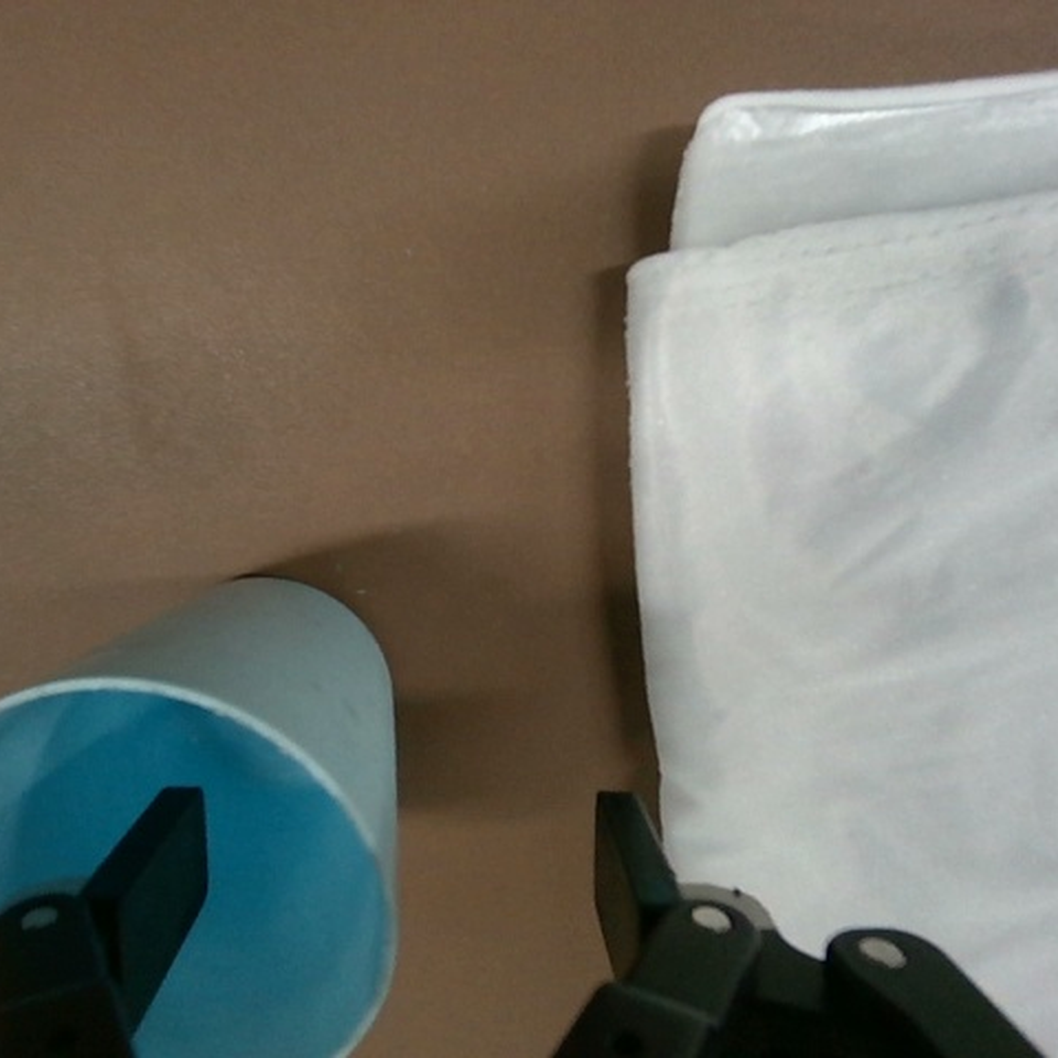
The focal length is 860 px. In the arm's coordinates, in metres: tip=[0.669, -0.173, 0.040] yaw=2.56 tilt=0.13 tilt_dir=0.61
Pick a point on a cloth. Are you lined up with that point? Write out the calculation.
Cloth: pixel (889, 336)
Where the gripper would land: (398, 861)
Offset right in the picture ≈ 0.099 m
Offset up in the picture ≈ 0.097 m
Picture right, in the arm's axes = (cos(yaw), sin(yaw)) = (cos(2.56), sin(2.56)) = (-0.836, 0.549)
Picture up, in the arm's axes = (-sin(yaw), cos(yaw)) = (-0.549, -0.836)
Move = offset right × picture right + offset up × picture up = 0.099 × (-0.836, 0.549) + 0.097 × (-0.549, -0.836) = (-0.136, -0.027) m
Goal = tip + move = (0.669, -0.173) + (-0.136, -0.027) = (0.533, -0.200) m
Distance to move = √((-0.136)² + (-0.027)²) = 0.139 m
Lined up (within 0.02 m)? 0.139 ≥ 0.02, so no
